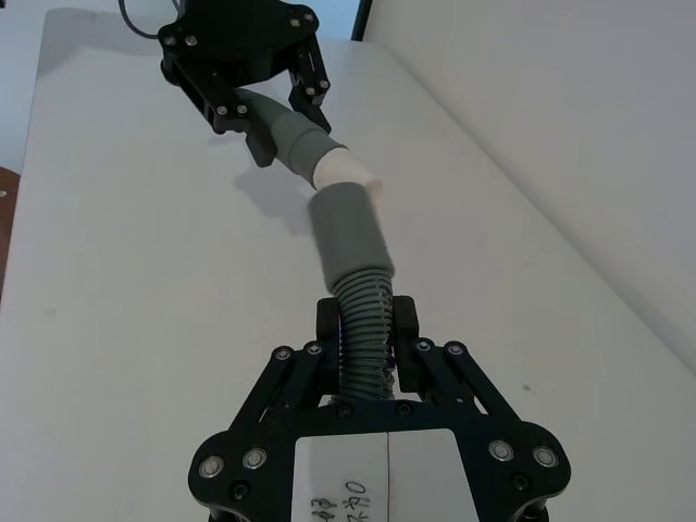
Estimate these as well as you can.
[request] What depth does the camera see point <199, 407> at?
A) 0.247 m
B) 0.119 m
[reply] A) 0.247 m
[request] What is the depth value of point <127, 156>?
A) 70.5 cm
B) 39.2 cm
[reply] B) 39.2 cm
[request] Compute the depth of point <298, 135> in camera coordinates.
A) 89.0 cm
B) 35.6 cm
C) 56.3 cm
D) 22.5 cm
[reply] D) 22.5 cm
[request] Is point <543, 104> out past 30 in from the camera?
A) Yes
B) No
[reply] B) No
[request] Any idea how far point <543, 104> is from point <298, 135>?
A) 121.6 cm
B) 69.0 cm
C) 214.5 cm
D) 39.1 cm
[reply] D) 39.1 cm
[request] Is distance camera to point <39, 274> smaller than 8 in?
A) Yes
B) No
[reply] B) No
